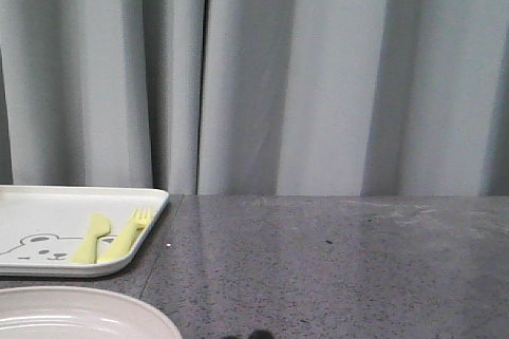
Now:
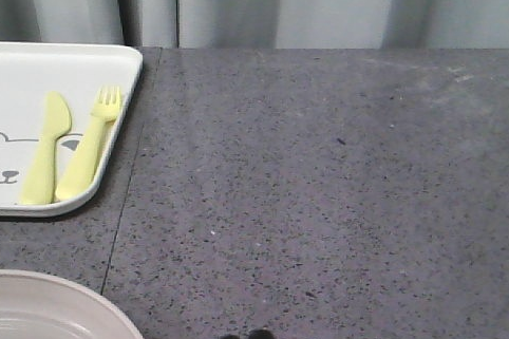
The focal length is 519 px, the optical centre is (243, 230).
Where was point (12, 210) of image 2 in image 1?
[62, 269]
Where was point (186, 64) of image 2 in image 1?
[203, 203]
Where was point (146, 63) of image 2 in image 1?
[171, 202]
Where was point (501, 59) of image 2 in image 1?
[458, 201]
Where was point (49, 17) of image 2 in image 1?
[96, 172]
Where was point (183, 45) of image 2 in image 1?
[200, 193]
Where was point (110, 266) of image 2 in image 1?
hidden
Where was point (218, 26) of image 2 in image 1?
[228, 179]
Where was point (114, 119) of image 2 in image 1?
[144, 227]
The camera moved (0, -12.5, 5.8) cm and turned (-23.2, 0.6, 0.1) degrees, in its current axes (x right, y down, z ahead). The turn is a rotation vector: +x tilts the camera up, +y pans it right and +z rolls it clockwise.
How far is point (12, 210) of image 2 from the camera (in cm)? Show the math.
Same point in image 1: (62, 269)
Lens distortion: small
Without the rotation = (62, 269) rotated by (23.2, -0.6, -0.1) degrees = (46, 52)
Disparity in y = 52 - 210 = -158 px
Pixels from centre = 52 - 230 = -178 px
Depth = (focal length * move down - pixels from centre * move ahead) / disparity = (519 * (-12.5) - (-178) * 5.8) / (-158) = (-6487.5 - (-1032.4)) / (-158) = -5455.1 / (-158) = 34.5 cm
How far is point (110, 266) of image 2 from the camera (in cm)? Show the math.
Same point in image 1: hidden, so can't triangulate
Depth: about 32.3 cm
